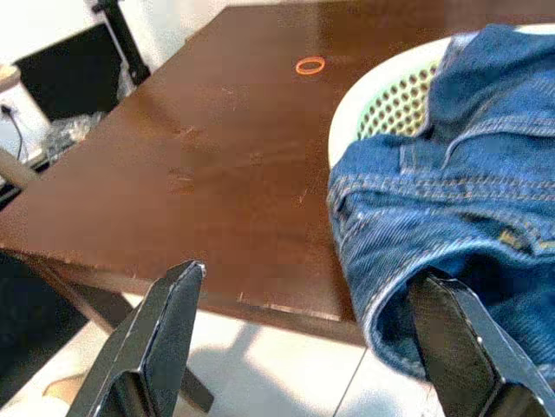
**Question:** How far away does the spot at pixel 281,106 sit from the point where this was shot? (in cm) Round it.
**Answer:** 47

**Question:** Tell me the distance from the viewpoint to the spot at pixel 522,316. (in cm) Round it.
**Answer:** 11

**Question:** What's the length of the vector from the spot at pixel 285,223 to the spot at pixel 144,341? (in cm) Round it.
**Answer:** 25

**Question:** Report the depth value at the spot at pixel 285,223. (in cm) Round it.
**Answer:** 32

